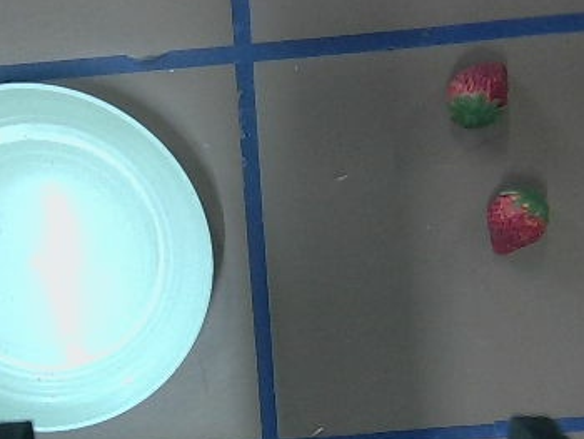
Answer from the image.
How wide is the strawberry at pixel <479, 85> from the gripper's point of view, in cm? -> Just about 2.9 centimetres.
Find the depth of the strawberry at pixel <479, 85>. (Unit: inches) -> Close to 15.8 inches.
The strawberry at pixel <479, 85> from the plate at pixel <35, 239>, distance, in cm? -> Roughly 25.5 centimetres.
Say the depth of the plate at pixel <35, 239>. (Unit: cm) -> About 44.6 centimetres from the camera.
